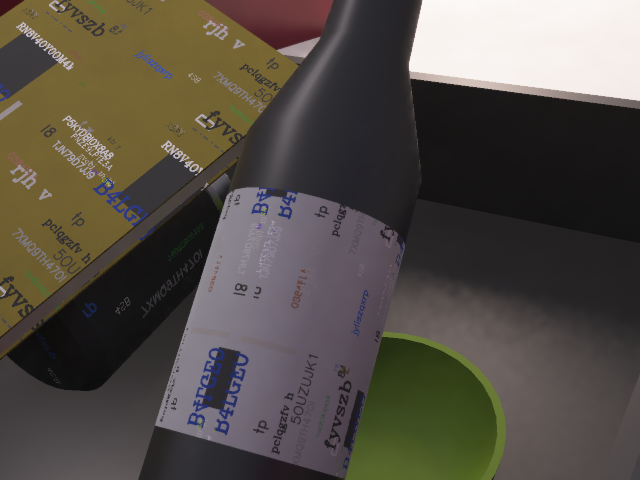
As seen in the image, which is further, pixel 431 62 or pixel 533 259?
pixel 431 62

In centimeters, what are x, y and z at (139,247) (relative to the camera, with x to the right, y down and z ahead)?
(-7.6, 0.3, 37.9)

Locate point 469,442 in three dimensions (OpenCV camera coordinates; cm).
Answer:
(5.5, 7.5, 33.2)

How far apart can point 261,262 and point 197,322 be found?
2.7 cm

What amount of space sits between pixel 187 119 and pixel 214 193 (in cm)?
5.6

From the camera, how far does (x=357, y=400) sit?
0.871 feet

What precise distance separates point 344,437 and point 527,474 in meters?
0.103

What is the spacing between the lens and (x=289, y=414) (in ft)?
0.815

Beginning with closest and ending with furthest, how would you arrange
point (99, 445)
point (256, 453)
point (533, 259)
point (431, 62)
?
point (256, 453)
point (99, 445)
point (533, 259)
point (431, 62)

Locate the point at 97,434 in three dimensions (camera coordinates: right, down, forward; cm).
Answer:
(-9.3, 8.1, 37.5)

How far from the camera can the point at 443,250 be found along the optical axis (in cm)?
44.4

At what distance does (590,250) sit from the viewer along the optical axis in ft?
1.407

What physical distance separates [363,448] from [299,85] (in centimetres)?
14.6

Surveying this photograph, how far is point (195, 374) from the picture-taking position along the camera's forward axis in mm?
257

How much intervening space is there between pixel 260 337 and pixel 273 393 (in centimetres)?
1.6

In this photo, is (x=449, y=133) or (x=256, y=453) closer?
(x=256, y=453)

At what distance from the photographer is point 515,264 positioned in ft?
1.404

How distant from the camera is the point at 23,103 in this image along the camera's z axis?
384 mm

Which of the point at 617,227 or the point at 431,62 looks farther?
the point at 431,62

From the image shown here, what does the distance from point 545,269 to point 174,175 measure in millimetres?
181

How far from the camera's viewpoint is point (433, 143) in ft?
1.493

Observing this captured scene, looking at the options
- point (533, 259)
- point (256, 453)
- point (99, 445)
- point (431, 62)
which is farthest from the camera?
point (431, 62)

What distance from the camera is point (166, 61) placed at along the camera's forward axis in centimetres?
38.9
